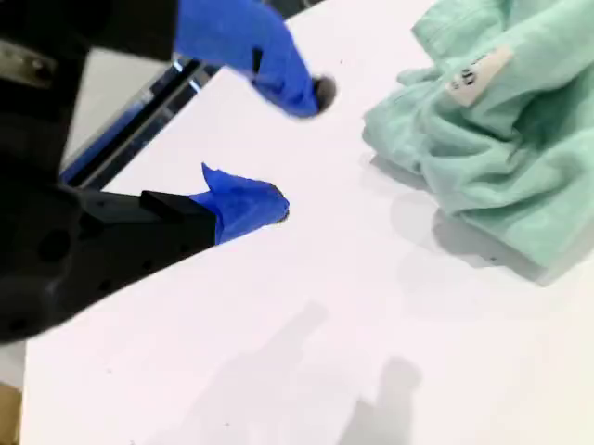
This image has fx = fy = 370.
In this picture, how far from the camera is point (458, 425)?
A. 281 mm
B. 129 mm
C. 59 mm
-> B
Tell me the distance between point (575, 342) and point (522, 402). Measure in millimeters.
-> 29 mm
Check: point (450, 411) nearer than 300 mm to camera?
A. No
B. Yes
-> B
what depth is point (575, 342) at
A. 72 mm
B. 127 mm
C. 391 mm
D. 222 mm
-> B
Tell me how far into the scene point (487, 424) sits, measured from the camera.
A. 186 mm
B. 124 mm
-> B
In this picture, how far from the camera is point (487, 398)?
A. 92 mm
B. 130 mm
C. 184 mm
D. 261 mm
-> B
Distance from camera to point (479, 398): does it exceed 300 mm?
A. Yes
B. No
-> B
